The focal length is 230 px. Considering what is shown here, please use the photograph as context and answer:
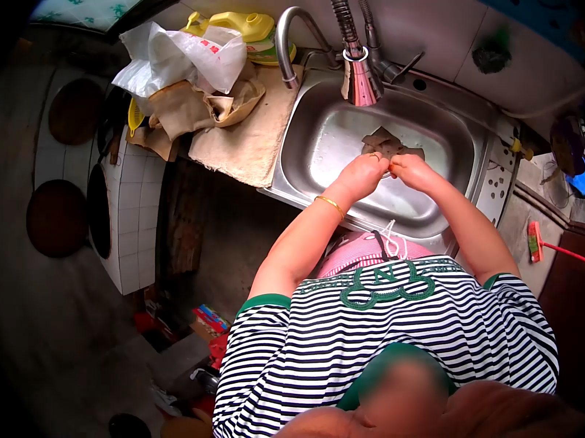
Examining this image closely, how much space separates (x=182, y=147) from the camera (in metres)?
0.68

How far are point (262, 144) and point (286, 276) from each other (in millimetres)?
369

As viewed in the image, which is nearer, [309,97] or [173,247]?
[309,97]

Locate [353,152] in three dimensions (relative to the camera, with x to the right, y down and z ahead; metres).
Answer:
(0.182, -0.202, 0.645)

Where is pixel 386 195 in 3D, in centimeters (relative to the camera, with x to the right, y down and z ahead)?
(28.0, -7.1, 62.8)

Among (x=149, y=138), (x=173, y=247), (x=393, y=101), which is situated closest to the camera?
(x=393, y=101)

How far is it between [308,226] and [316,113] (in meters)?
0.39

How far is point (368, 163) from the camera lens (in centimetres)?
41.7

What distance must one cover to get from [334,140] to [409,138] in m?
0.23

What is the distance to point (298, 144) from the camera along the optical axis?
1.961 feet

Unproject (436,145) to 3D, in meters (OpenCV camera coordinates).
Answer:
(0.406, -0.212, 0.522)

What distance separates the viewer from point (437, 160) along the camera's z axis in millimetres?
539

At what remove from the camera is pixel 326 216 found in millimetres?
386

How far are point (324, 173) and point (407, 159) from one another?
328 millimetres

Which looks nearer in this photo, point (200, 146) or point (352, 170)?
point (352, 170)

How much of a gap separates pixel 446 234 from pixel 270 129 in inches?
19.85

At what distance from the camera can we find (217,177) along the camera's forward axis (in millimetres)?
1748

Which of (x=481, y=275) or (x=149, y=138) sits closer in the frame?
(x=481, y=275)

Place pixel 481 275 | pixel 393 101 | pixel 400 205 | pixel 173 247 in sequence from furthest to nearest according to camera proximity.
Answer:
pixel 173 247 → pixel 400 205 → pixel 393 101 → pixel 481 275

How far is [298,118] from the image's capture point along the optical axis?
552 mm

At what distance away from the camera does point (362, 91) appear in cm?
23.9

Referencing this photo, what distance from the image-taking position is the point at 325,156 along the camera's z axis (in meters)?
0.67

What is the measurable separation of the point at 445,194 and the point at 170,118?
0.69 meters
